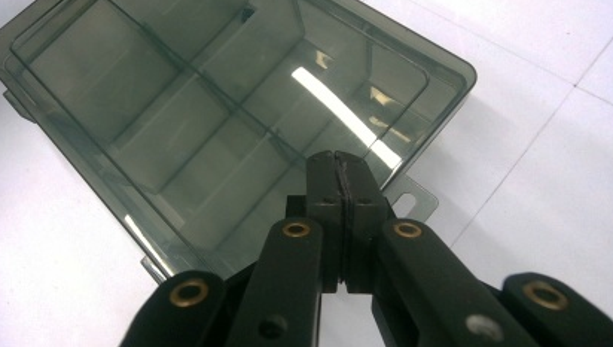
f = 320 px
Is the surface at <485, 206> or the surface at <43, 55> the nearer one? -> The surface at <485, 206>
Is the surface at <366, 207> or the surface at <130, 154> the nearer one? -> The surface at <366, 207>
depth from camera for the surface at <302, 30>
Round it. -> 18 centimetres
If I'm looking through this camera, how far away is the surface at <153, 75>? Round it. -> 19 centimetres
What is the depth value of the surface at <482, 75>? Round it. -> 17 centimetres
